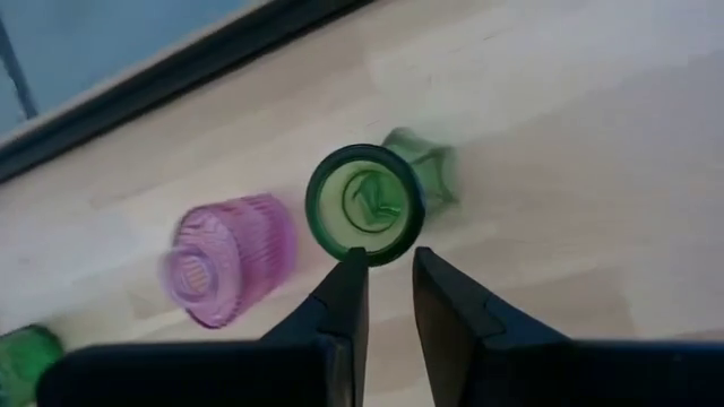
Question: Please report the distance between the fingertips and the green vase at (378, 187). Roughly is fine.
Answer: 1 in away.

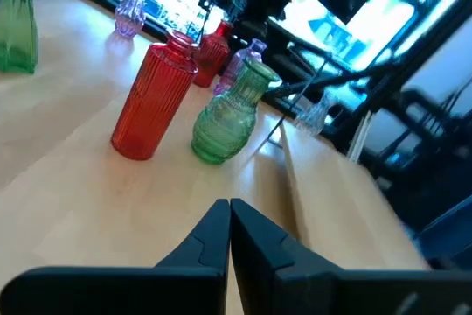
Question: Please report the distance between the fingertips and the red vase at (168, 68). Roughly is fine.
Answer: 7 in away.

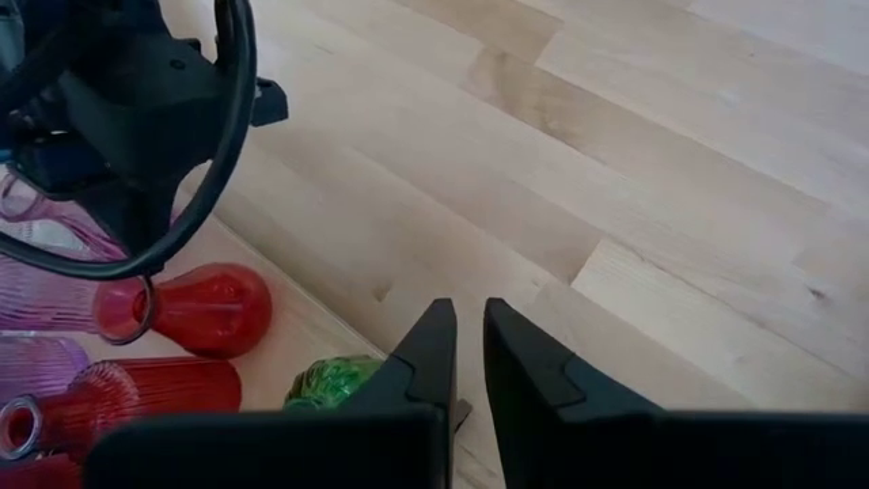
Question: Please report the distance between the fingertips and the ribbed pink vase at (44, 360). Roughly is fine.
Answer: 15 in away.

